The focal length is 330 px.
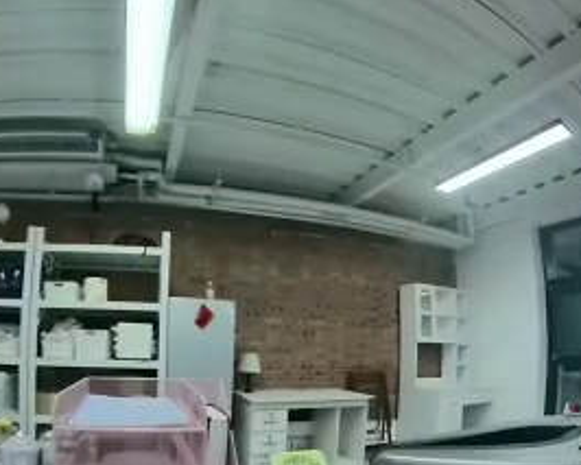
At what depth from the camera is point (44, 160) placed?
7.299 feet

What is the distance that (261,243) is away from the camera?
341.7cm

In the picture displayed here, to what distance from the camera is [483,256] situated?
4247 mm

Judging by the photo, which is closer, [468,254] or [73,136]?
[73,136]

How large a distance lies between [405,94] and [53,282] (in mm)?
2877

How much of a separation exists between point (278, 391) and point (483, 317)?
9.134 ft

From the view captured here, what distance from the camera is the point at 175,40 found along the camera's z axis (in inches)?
73.67

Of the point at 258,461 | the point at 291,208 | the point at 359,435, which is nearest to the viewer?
the point at 258,461

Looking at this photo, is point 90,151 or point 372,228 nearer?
point 90,151

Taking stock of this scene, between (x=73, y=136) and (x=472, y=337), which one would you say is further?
(x=472, y=337)

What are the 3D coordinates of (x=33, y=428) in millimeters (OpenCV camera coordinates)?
(-1677, 1254, 1478)

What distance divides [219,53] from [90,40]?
0.771m

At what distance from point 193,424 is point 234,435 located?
2.662m

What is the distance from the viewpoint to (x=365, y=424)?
2.744 m

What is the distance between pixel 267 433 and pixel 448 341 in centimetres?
252.5

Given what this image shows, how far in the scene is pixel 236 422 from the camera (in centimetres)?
257.8

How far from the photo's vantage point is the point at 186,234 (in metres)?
3.110

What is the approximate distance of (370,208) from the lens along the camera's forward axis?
420.5 centimetres

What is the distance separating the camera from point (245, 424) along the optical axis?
7.879 feet

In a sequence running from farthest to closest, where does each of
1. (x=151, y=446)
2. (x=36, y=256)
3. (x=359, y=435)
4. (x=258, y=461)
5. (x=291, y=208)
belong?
1. (x=291, y=208)
2. (x=359, y=435)
3. (x=258, y=461)
4. (x=36, y=256)
5. (x=151, y=446)

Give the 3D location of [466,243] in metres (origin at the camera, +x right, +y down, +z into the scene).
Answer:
(2.191, 0.054, 4.207)

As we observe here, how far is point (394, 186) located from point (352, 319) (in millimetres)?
1486

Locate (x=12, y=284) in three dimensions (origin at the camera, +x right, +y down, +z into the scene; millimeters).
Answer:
(-1963, 267, 1813)
